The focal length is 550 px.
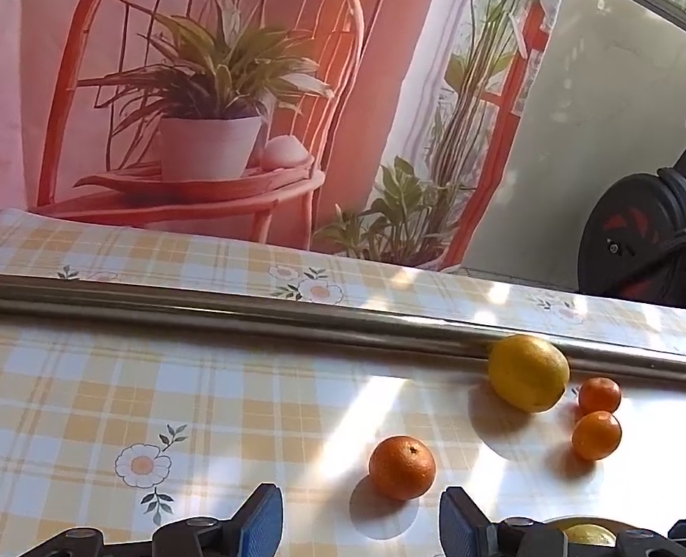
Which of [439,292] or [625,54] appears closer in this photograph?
[439,292]

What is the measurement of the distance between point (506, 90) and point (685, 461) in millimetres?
820

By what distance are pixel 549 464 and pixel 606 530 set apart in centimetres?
7.8

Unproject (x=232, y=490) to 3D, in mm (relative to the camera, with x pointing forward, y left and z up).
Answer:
(275, 60, -112)

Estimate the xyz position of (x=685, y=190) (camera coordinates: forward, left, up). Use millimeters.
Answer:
(1168, -842, 252)

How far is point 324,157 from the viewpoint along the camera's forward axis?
0.814 metres

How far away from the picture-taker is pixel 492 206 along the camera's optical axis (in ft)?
5.201

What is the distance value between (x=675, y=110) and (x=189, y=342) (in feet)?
5.491

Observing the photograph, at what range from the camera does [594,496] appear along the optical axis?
1.075 ft

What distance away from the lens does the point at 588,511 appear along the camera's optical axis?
315mm

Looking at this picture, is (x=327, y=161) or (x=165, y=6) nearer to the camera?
(x=165, y=6)

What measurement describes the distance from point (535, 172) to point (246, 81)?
113.5cm

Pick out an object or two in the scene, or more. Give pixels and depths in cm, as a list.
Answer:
- counter (75, 400): 30.1 cm

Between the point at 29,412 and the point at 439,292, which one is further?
the point at 439,292

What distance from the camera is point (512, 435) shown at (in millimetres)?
364

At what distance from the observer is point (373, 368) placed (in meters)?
0.392

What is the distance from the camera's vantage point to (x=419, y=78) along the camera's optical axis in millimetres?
843

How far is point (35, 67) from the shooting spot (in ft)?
1.507
